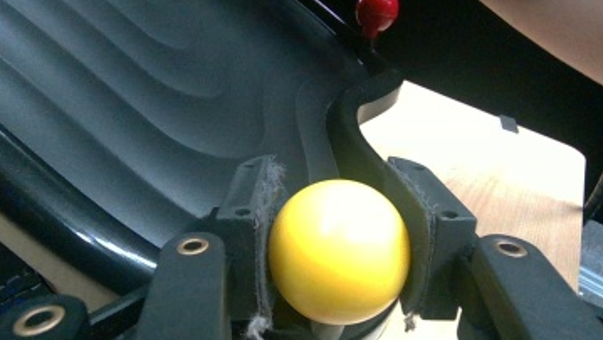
[request] The red knob located at (377, 5) is the target. Does the yellow ball knob located at (338, 249) need to go farther from the camera or closer to it to reach it? Answer with one word.
[reply] farther
[request] Does the yellow ball knob located at (338, 249) measure over 1.4 centimetres across? (Y/N)
[reply] Y
[request] Which way does the red knob located at (377, 5) have to go in the picture to reach the yellow ball knob located at (338, 249)? Up or down?
[reply] down
